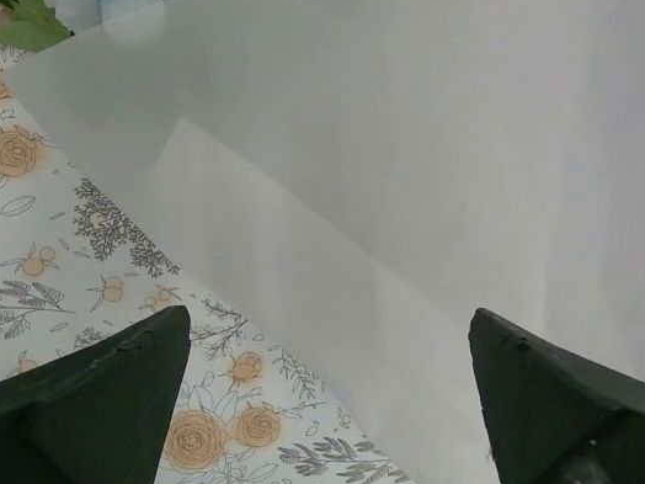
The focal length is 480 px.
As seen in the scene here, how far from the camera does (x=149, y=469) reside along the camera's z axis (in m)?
0.12

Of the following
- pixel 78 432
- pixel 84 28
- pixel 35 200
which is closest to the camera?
pixel 78 432

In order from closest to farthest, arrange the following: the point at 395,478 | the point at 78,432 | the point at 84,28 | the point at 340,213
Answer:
the point at 78,432 < the point at 84,28 < the point at 340,213 < the point at 395,478

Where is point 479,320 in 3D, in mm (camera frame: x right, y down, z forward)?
(46, 23, 138)

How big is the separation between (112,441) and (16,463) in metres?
0.03

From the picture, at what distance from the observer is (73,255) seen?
287 mm

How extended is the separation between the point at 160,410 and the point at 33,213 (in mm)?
213

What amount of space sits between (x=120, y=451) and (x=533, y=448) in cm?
8.8

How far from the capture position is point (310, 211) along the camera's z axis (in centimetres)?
25.3

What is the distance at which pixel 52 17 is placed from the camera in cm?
22.5

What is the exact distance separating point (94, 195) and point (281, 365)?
0.502 ft

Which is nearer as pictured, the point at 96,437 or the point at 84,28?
the point at 96,437

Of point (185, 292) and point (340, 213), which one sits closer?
point (340, 213)

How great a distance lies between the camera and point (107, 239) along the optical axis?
0.29 meters

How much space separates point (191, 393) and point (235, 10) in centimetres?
21.7

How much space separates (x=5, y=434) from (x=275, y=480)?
269 millimetres

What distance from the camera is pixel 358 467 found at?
31.0 cm

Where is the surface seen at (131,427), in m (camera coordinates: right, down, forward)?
(-0.043, 0.042, 0.106)

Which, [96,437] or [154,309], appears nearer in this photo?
[96,437]

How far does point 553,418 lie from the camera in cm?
9.0

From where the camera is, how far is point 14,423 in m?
0.07

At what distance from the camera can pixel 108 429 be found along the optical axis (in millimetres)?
96

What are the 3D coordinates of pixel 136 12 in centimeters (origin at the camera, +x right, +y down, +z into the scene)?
(-7.9, -9.7, 20.7)
